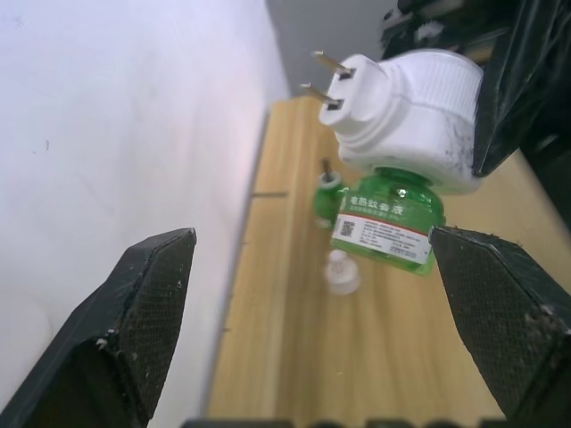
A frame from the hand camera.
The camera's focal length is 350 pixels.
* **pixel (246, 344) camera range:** 288 mm
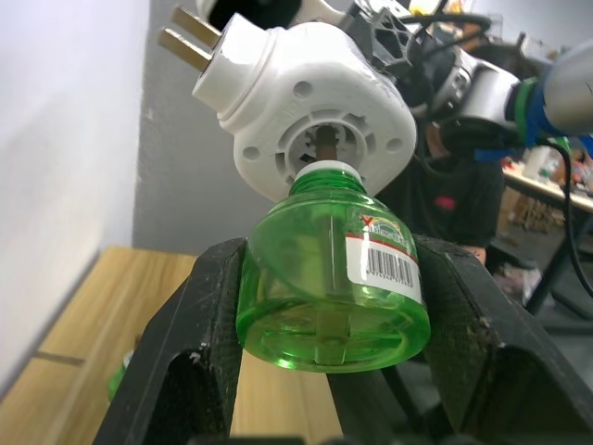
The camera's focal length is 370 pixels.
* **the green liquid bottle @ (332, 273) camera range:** 67 mm
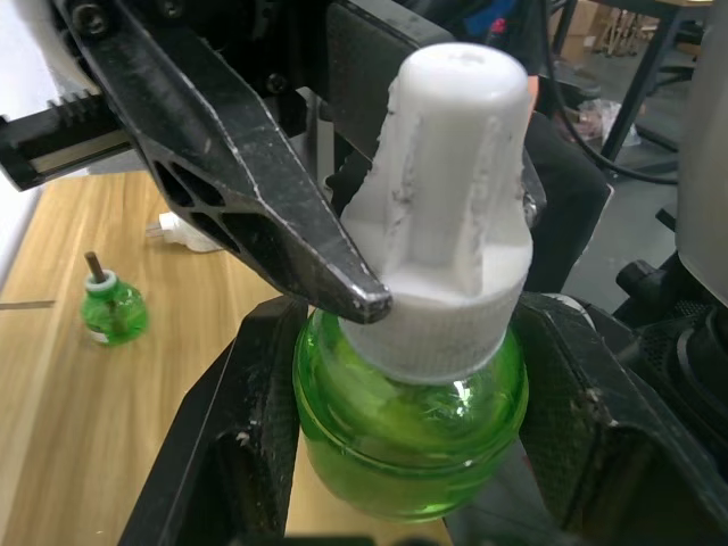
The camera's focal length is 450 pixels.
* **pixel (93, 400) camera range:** 294 mm
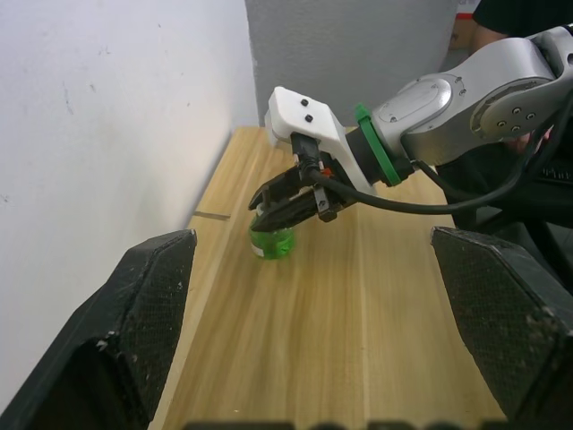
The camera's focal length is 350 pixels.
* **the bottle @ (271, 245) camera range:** 334 mm
